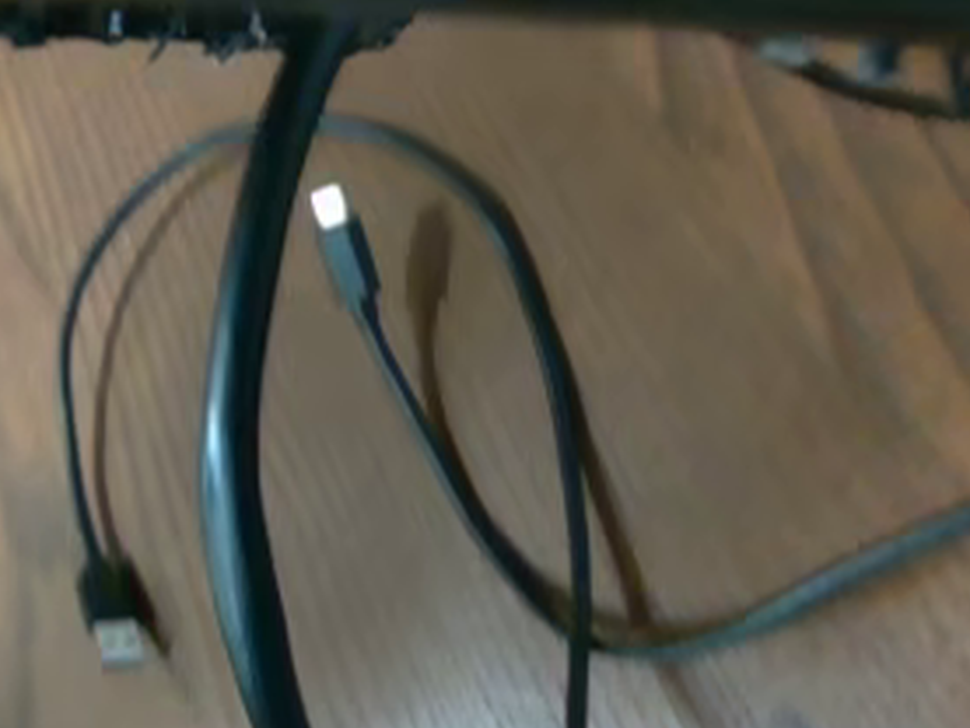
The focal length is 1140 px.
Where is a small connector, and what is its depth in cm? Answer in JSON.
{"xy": [117, 610], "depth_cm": 32.3}
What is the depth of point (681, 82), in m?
0.270
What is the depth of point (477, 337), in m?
0.285
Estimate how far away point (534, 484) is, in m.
0.271
